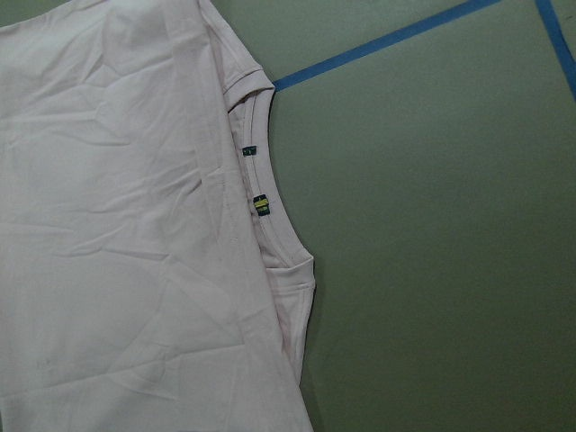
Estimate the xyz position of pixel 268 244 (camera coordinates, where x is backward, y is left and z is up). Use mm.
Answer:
(-359, 18, -26)

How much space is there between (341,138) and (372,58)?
0.07m

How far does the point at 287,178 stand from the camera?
0.36 metres

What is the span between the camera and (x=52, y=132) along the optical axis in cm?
42.8

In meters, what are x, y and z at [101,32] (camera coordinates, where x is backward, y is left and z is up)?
(-0.422, 0.191, 0.185)

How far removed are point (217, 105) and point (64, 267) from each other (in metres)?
0.22

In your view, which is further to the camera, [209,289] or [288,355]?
[209,289]

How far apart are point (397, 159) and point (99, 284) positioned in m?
0.30

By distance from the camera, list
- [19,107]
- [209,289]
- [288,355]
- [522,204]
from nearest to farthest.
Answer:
[522,204]
[288,355]
[209,289]
[19,107]

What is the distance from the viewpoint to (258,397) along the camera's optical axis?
1.151 ft

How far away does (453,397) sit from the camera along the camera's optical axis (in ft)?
1.02

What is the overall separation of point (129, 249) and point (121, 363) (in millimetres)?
106

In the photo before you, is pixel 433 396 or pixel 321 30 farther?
pixel 321 30

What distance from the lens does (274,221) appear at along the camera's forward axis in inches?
14.12

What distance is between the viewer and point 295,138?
36.0 cm

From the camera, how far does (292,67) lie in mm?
365

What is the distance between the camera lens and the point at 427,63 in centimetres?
33.4

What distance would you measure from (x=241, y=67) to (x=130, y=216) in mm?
173

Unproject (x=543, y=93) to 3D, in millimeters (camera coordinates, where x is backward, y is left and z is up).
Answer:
(-311, -190, 91)

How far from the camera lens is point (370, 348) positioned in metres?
0.33

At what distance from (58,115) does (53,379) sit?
264 millimetres

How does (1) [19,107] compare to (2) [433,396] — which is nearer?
(2) [433,396]

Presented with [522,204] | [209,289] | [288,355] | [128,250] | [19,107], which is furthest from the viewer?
[19,107]
